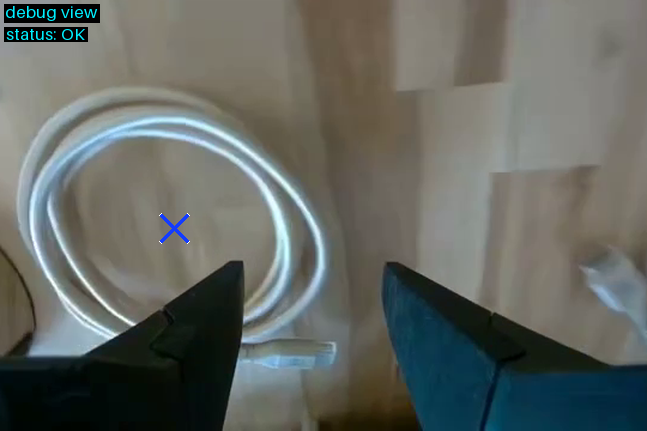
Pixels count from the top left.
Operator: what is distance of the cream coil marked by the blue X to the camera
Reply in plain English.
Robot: Maybe 20.1 cm.
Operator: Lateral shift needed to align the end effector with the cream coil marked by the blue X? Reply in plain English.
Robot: About 6.7 cm left, I think.
